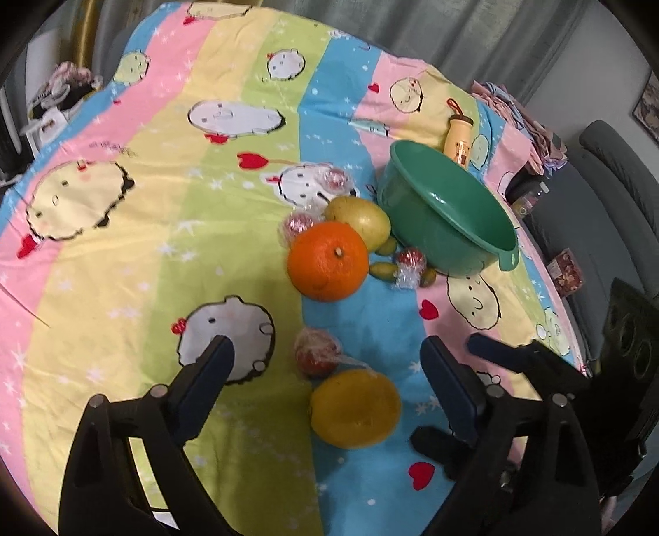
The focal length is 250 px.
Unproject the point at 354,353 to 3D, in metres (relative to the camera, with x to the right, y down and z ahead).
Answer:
(0.018, 0.066, 0.189)

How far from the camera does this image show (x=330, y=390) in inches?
5.30

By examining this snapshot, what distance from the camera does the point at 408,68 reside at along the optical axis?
41.8 centimetres

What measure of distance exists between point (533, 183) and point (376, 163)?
0.69 meters

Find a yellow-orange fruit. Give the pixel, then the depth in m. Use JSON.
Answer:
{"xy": [355, 407], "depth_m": 0.125}

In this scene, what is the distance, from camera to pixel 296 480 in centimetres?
11.8

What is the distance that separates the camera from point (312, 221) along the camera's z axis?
0.22 meters

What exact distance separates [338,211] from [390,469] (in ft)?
0.72

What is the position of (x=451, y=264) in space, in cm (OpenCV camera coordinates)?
(12.9, -0.5, 24.9)

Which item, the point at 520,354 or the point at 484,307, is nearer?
the point at 520,354

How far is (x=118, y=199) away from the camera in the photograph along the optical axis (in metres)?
0.18

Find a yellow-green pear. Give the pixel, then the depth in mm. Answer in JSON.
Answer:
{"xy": [361, 221], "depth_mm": 221}

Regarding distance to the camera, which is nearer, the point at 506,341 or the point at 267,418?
the point at 267,418

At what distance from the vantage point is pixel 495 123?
546 mm

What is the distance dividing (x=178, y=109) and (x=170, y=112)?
0.02 meters

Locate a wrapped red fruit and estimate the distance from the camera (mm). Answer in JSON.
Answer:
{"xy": [316, 352], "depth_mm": 152}

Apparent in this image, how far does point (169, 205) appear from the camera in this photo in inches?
7.94

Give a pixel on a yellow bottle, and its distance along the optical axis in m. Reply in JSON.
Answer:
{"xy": [457, 142], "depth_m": 0.489}

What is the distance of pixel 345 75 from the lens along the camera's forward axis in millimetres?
411

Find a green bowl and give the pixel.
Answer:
(448, 210)

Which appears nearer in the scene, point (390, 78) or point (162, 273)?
point (162, 273)

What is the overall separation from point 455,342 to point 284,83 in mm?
531
